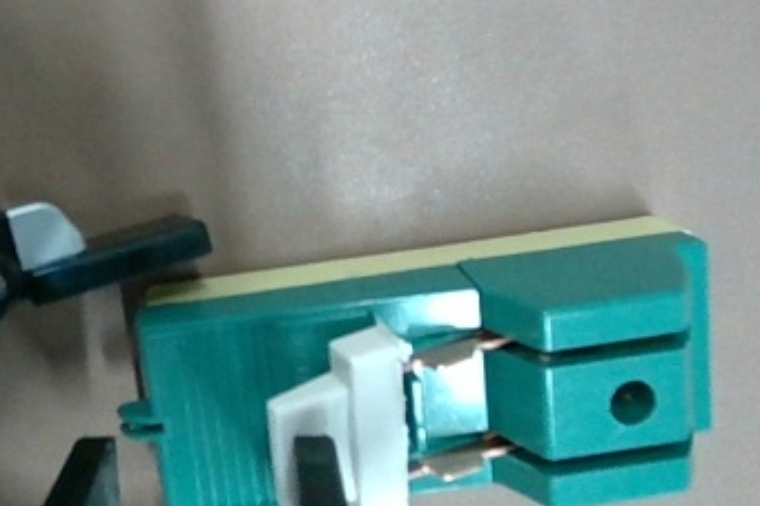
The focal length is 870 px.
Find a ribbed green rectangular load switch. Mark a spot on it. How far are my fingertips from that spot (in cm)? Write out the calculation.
Where the fingertips would meet: pixel (196, 504), depth ≈ 16.4 cm
Ribbed green rectangular load switch: pixel (576, 377), depth ≈ 15.5 cm
Forward = object depth - fingertip depth = 15.5 - 16.4 = -0.9 cm
Right of the fingertips ≈ 6.9 cm
Down from the fingertips ≈ -2.6 cm
Distance = √(forward² + right² + down²) = √((-0.9)² + 6.9² + (-2.6)²) = 7.4 cm
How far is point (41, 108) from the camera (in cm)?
18.8
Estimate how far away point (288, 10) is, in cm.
18.7
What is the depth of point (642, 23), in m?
0.193
